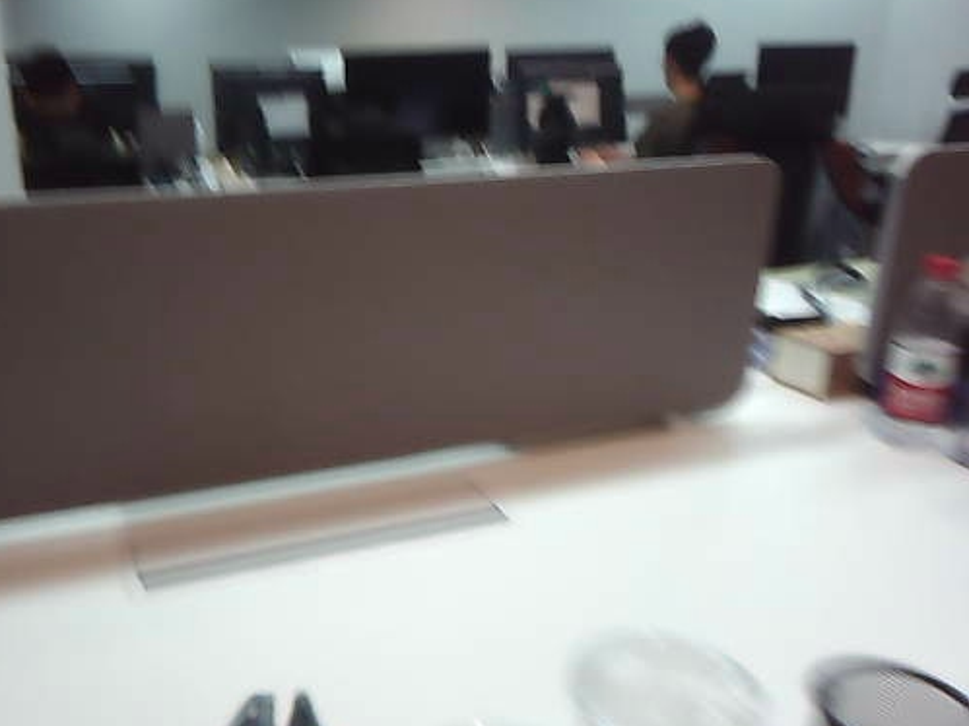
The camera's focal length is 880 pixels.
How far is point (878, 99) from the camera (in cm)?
473.8
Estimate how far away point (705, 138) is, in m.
2.96
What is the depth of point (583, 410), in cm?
107.8
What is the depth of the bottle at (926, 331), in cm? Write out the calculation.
Real size ≈ 23.0 cm
Edge pixels: (911, 442), (938, 254)
Size in pixels = √((938 − 911)² + (442 − 254)²) = 190 px
Distance = focal length × real size ÷ size in pixels = 880 × 23.0 ÷ 190 = 106.5 cm
